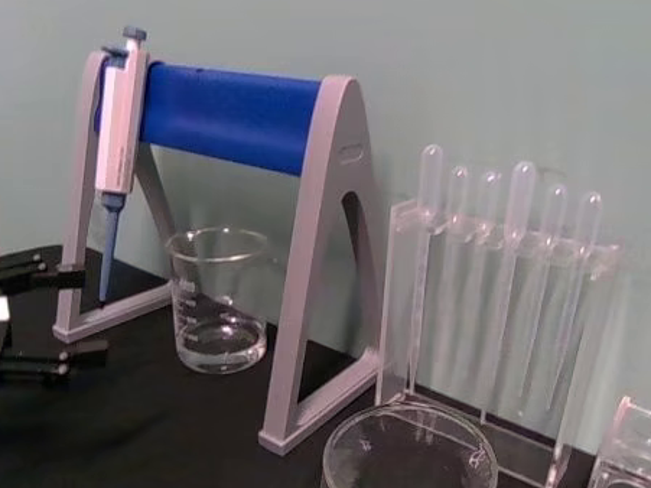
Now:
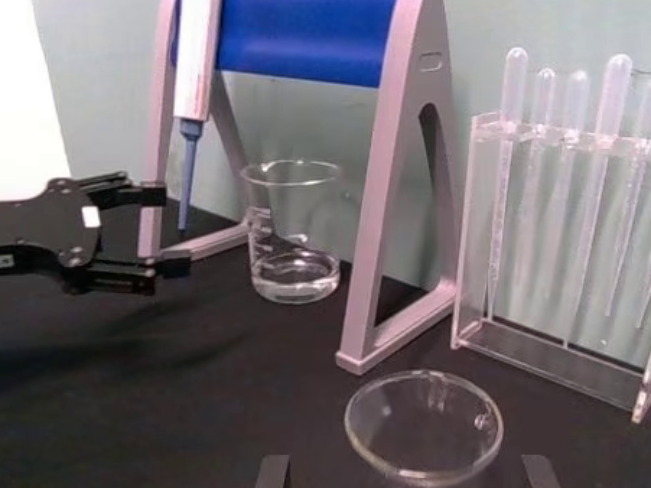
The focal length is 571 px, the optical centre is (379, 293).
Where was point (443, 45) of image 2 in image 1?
[363, 137]
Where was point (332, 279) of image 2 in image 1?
[259, 345]
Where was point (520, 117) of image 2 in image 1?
[436, 207]
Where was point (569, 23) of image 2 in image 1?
[482, 121]
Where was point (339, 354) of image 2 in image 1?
[262, 434]
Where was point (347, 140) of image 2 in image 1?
[274, 209]
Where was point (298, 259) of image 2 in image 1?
[224, 325]
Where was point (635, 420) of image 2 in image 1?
out of view
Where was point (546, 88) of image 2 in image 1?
[459, 185]
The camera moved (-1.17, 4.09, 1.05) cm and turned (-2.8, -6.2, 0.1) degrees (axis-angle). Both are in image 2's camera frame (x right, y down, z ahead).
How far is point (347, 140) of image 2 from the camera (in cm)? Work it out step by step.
Same point in image 1: (274, 209)
Lens distortion: small
Without the rotation = (274, 209) rotated by (2.8, 6.2, -0.1) degrees = (336, 182)
Disparity in y = 182 - 140 = 42 px
Pixels from centre = 182 - 293 = -111 px
Depth = (focal length * move down - pixels from centre * move ahead) / disparity = (571 * 4.09 - (-111) * 1.05) / 42 = (2335.39 - (-116.55)) / 42 = 2451.94 / 42 = 58.4 cm
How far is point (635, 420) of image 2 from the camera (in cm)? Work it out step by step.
Same point in image 1: out of view, so can't triangulate
Depth by eye ≈ 38.8 cm
